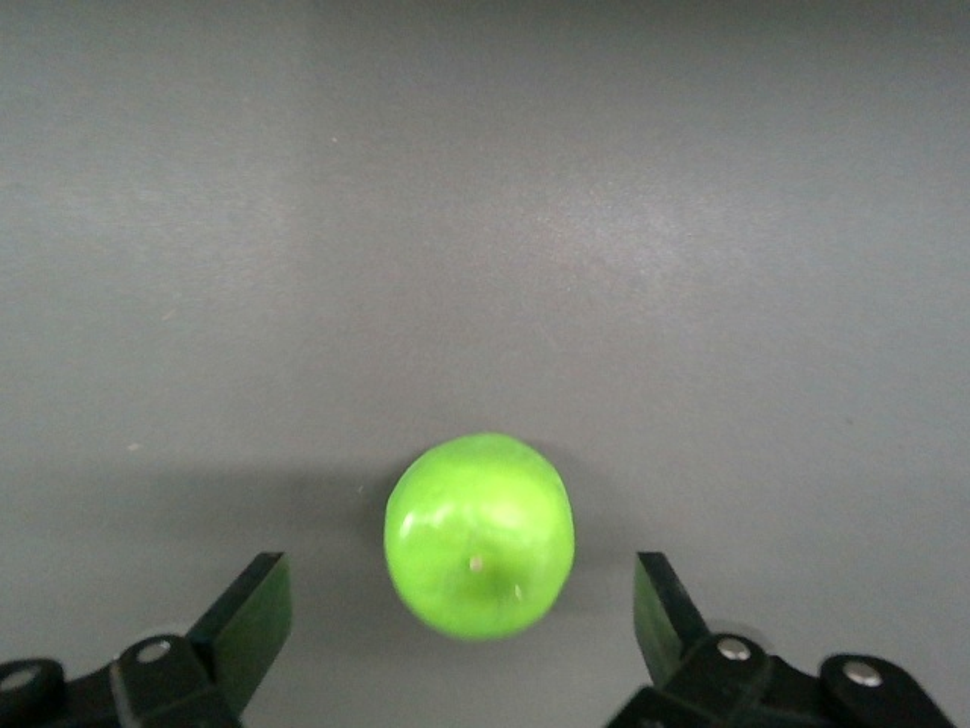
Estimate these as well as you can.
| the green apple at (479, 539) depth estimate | 20 cm |
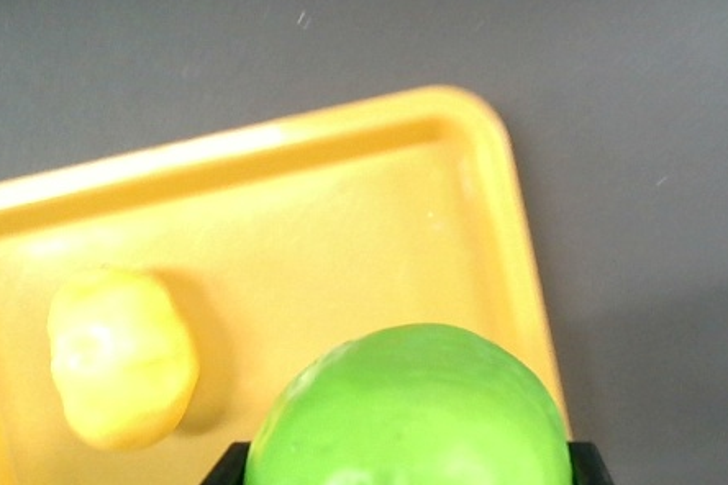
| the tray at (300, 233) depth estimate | 35 cm |
